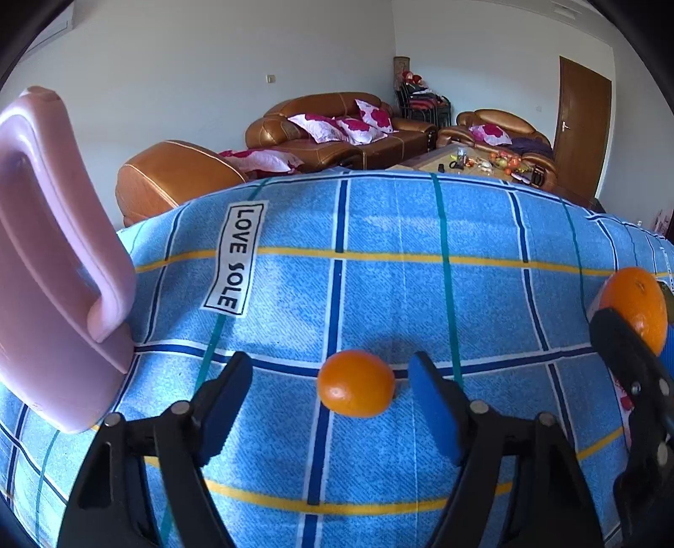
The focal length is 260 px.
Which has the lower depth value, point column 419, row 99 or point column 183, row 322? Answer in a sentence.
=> Of point column 183, row 322 and point column 419, row 99, the one nearer the lens is point column 183, row 322.
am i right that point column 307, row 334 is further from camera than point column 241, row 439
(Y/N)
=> Y
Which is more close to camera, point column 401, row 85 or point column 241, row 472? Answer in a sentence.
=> Out of point column 401, row 85 and point column 241, row 472, closest to the camera is point column 241, row 472.
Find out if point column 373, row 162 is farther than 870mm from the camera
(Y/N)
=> Y
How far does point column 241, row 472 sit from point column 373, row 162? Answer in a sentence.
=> The real-world distance between point column 373, row 162 and point column 241, row 472 is approximately 2107mm.
